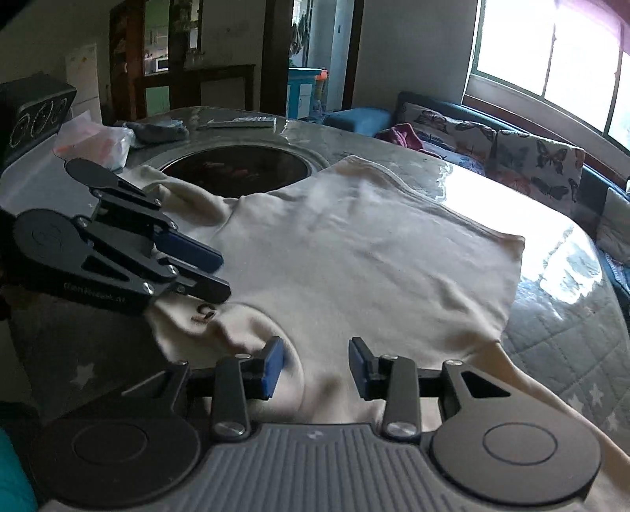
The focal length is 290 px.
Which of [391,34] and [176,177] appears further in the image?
[391,34]

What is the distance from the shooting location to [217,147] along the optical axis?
0.470 metres

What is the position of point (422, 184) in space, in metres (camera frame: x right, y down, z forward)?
(0.164, -0.136, 0.413)

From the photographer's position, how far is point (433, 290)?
22.6 centimetres

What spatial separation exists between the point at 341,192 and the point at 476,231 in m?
0.174

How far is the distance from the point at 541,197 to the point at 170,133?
5.975 feet

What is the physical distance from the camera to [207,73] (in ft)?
6.681

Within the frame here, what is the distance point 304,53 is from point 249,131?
150.65 inches

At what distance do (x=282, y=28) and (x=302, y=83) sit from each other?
1.039m

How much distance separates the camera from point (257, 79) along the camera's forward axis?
6.894ft

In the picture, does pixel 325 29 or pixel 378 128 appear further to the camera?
pixel 325 29

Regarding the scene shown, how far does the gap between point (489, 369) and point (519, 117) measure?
7.589ft

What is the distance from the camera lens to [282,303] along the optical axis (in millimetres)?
202

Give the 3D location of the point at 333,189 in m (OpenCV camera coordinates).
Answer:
(0.021, -0.102, 0.347)

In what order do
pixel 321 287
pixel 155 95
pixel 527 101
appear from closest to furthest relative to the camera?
pixel 321 287
pixel 527 101
pixel 155 95

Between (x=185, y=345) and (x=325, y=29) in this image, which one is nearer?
(x=185, y=345)

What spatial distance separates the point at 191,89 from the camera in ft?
7.520

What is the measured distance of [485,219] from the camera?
352mm

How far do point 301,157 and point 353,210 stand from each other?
0.629ft

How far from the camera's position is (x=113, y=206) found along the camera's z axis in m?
0.157

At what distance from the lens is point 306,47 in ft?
10.403

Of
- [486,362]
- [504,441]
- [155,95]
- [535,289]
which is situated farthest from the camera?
[155,95]

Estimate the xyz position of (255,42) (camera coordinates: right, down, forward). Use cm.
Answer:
(-51.2, -194.6, 185.0)
